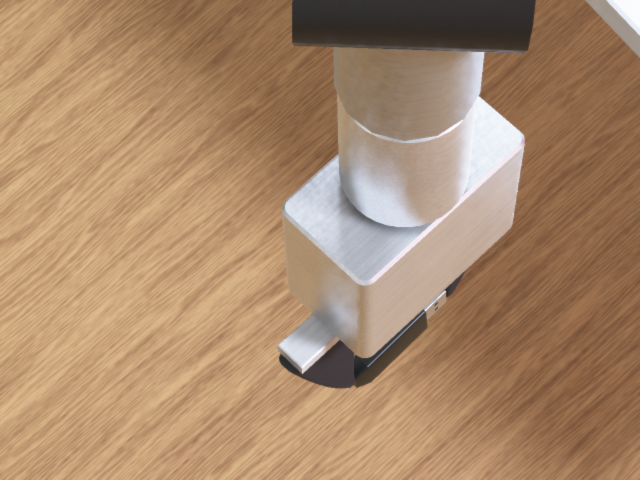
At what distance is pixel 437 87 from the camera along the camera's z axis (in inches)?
22.13

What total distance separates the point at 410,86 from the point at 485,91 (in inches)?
46.17

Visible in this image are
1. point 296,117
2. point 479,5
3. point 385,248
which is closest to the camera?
point 479,5

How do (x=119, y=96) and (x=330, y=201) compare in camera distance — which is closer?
(x=330, y=201)

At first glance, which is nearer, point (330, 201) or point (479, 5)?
point (479, 5)

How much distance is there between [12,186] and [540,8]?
474 mm

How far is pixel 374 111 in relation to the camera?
57.7 centimetres

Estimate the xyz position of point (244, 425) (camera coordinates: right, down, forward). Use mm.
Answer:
(-62, 153, 1669)

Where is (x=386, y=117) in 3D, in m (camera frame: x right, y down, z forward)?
(0.019, -0.035, 0.578)

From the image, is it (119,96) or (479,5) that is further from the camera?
(119,96)

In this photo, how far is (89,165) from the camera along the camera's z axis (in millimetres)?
1711

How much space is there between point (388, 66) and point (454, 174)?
79 mm

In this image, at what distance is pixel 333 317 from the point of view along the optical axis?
2.244 feet

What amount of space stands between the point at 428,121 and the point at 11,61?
3.909ft

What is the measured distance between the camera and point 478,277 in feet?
5.554

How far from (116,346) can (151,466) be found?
104 mm

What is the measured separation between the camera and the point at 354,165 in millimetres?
619

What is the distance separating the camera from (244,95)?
5.650 ft

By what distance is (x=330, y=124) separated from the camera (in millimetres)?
1717

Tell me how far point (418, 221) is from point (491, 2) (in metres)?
0.139

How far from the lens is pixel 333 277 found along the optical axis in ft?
2.143

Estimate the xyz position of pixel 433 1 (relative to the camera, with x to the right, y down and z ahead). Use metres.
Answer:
(0.029, -0.060, 0.512)

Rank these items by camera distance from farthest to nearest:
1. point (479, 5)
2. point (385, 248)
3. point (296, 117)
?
point (296, 117), point (385, 248), point (479, 5)
